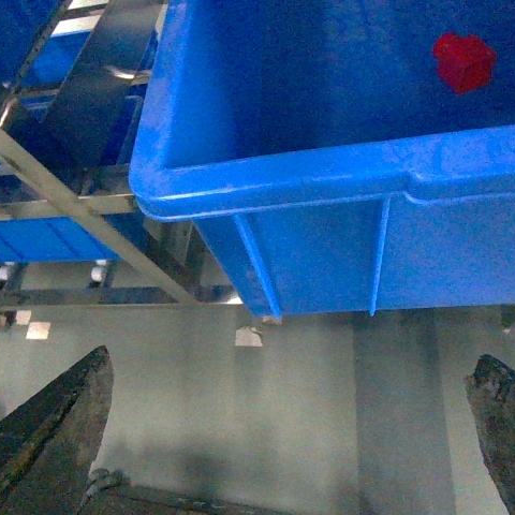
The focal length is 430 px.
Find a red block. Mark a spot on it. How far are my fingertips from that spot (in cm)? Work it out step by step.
Where the fingertips would meet: at (289, 364), depth ~ 10.1 cm
Red block: at (461, 59), depth ~ 38.6 cm
Ahead = object depth - fingertip depth = 38.6 - 10.1 = 28.5 cm
Right of the fingertips ~ 18.1 cm
Down from the fingertips ~ -21.0 cm
Straight-line distance = sqrt(ahead**2 + right**2 + down**2) = sqrt(28.5**2 + 18.1**2 + (-21.0)**2) = 39.8 cm
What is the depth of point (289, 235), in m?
0.214
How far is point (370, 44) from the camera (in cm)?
46.8
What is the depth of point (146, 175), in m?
0.189
